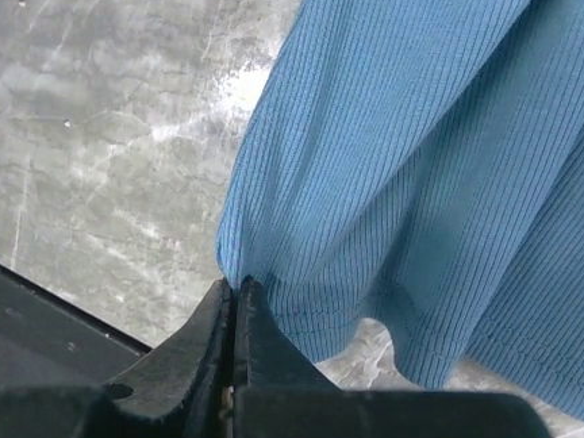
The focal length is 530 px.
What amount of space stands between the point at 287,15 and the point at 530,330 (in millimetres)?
115

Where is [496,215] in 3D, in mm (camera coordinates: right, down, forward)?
(51, -1, 136)

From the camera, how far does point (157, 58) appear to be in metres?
0.175

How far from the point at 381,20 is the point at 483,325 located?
9.0 cm

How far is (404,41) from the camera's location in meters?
0.131

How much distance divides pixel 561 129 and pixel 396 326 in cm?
6.9

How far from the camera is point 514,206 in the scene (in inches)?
5.33

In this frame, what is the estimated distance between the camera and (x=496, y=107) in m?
0.136

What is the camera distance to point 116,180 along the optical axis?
0.198 meters

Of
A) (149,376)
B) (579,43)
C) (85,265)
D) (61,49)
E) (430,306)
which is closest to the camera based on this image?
(149,376)

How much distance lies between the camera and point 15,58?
0.193 m

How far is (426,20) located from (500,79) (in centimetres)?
2.4

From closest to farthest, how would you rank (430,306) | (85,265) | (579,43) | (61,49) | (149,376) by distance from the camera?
(149,376) < (579,43) < (430,306) < (61,49) < (85,265)

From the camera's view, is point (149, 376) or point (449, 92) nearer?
point (149, 376)

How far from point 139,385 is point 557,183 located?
117 mm

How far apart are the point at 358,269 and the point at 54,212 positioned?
0.439 feet

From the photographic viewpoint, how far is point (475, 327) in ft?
0.521

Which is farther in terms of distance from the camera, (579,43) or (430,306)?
(430,306)

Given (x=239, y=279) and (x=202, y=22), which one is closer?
(x=239, y=279)

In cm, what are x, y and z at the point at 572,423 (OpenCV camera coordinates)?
(8.9, 6.5, 17.3)

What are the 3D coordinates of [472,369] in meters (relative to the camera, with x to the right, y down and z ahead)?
(0.059, 0.049, 0.177)

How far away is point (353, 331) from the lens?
0.546ft

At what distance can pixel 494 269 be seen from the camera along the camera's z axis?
0.458ft
